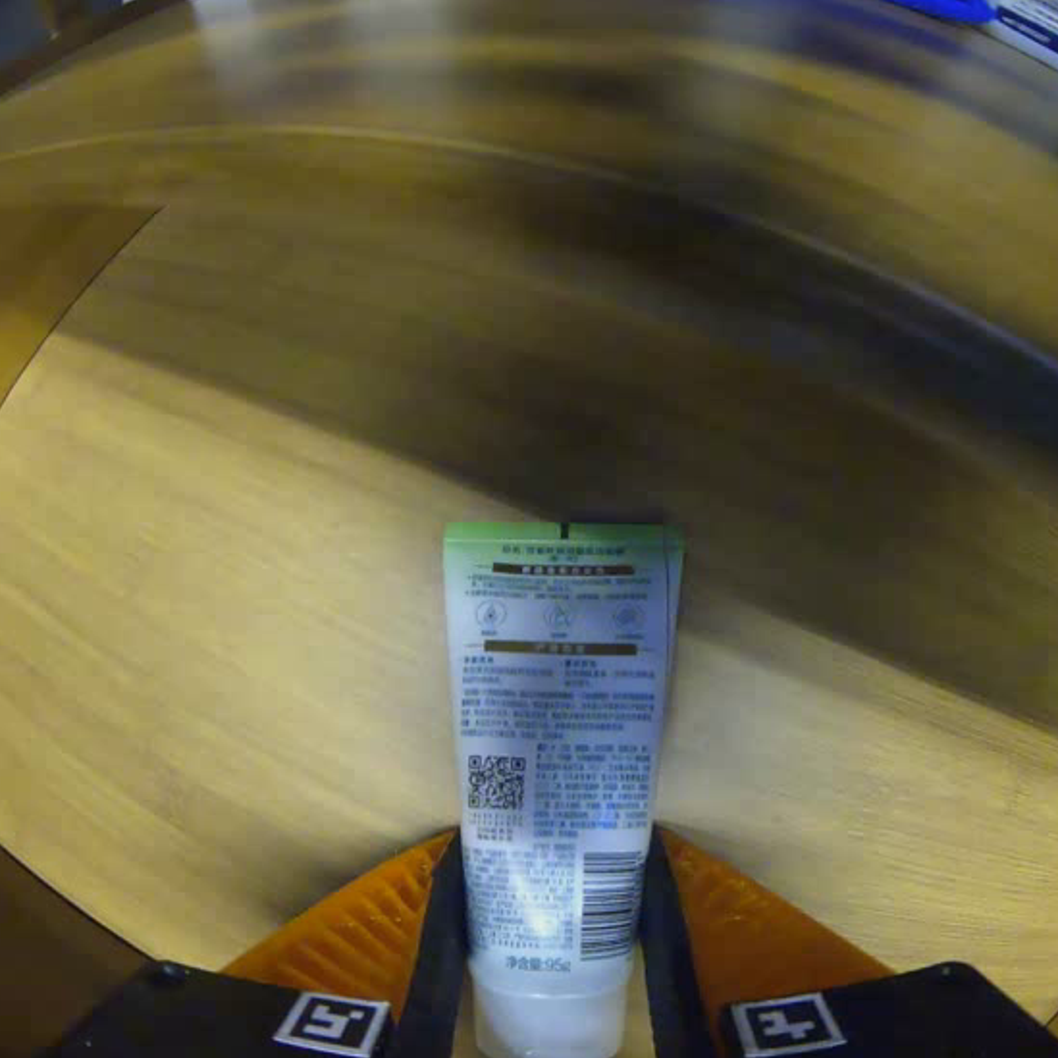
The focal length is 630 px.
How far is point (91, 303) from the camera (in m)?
0.156
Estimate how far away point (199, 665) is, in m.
0.145
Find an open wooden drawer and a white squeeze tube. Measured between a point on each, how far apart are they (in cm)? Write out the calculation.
Open wooden drawer: pixel (133, 648), depth ≈ 14.4 cm
White squeeze tube: pixel (555, 762), depth ≈ 13.2 cm
Offset in the image plane ≈ 12.0 cm
Depth offset = 14.4 − 13.2 = 1.2 cm
Total distance = √(offset in the image plane² + depth offset²) = √(12.0² + 1.2²) = 12.1 cm
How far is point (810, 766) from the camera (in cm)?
14.4
